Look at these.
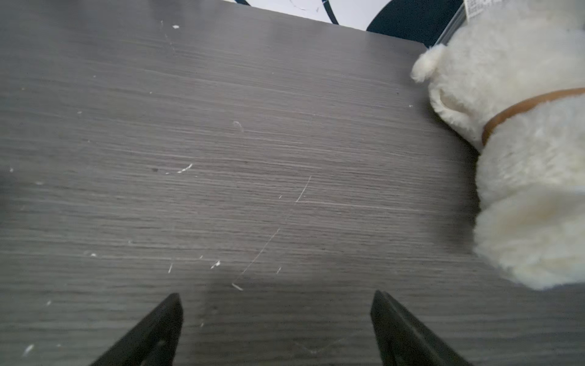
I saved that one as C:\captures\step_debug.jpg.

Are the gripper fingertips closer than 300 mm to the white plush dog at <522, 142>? Yep
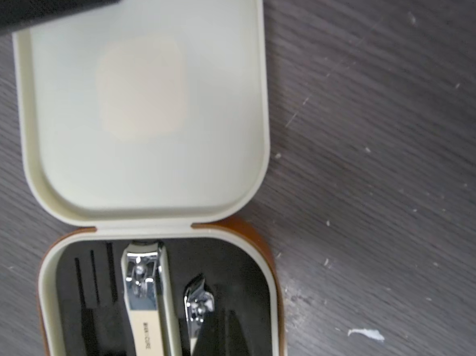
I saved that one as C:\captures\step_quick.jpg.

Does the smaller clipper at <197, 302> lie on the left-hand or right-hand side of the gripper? Left
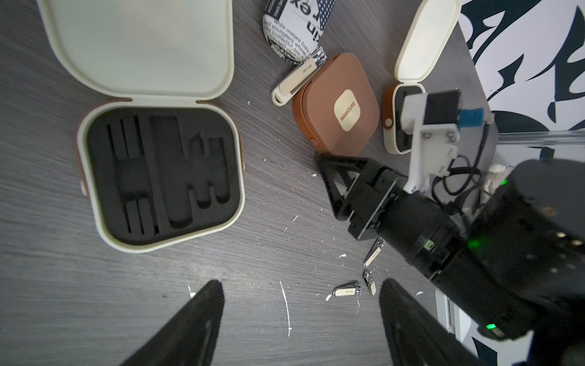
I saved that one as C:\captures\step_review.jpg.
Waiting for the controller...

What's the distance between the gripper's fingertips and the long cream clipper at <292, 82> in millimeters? About 197 mm
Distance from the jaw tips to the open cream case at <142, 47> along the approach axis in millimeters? About 104 mm
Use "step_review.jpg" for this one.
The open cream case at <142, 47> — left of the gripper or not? Yep
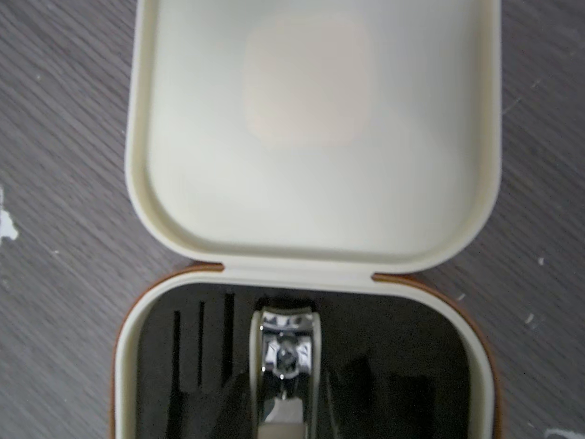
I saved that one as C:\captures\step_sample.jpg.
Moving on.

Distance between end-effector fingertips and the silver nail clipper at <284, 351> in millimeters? About 21 mm
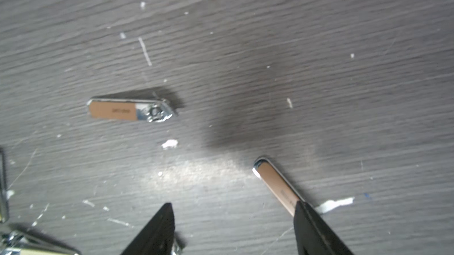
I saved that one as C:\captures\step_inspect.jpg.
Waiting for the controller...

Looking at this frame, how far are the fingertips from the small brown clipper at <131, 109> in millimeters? About 90 mm
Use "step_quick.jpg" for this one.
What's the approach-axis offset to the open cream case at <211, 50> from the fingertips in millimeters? About 59 mm
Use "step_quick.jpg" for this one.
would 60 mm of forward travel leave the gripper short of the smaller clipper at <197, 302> Nope
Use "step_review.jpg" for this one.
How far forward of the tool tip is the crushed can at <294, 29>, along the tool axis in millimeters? About 173 mm
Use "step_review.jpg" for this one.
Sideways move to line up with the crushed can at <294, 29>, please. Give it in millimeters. 2 mm to the left
